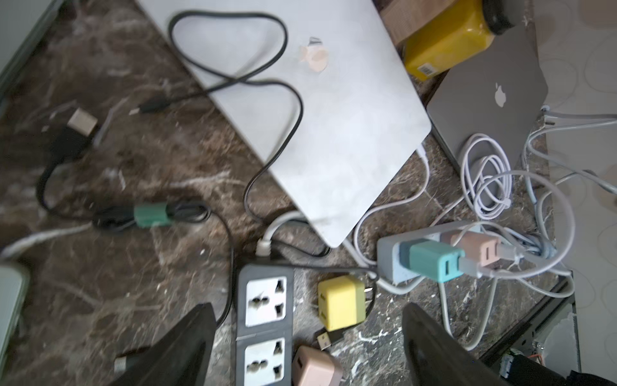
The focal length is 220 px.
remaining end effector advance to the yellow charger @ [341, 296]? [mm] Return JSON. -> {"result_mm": 86}
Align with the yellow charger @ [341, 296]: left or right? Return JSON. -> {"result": "right"}
